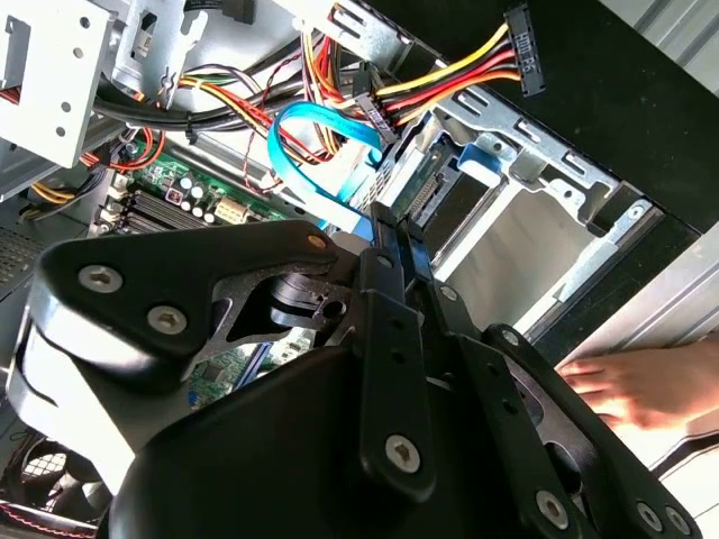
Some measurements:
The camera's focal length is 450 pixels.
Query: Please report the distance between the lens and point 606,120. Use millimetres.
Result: About 144 millimetres.
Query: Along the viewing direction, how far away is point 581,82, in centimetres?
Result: About 13.8 centimetres.
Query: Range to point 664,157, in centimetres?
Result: About 15.0 centimetres.
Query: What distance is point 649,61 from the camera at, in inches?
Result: About 5.3 inches.
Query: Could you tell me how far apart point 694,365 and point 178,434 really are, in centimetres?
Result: About 49.2 centimetres.
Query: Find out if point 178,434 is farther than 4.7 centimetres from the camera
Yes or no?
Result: Yes.
